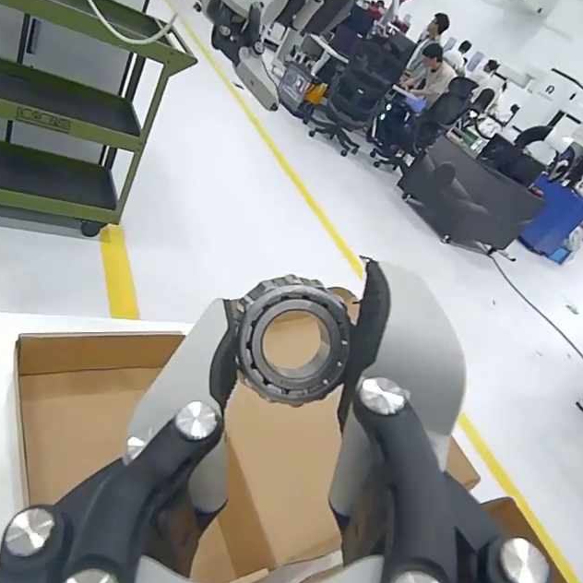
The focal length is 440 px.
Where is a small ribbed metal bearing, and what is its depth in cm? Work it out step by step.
Location: (278, 297)
Edges: (293, 276), (295, 404)
Size in pixels = sqrt((295 - 293)**2 + (404 - 276)**2) = 128 px
True size ~ 3.6 cm
Distance = focal length * true size / size in pixels = 440 * 3.6 / 128 = 12.4 cm
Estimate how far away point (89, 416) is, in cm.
53.5
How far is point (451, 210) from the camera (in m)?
3.295
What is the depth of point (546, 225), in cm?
412.9
